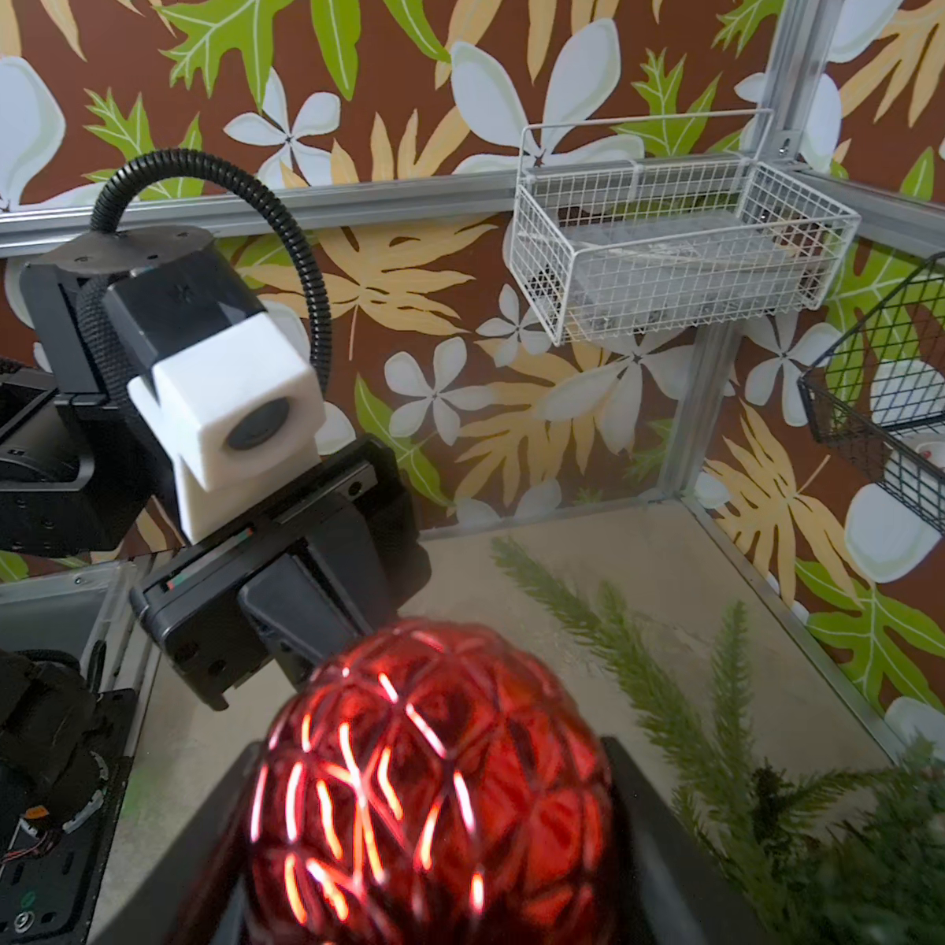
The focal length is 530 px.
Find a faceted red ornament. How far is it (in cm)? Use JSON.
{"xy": [431, 802], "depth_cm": 6.2}
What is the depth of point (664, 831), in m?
0.064
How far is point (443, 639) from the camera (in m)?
0.078
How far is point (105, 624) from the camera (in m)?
0.644
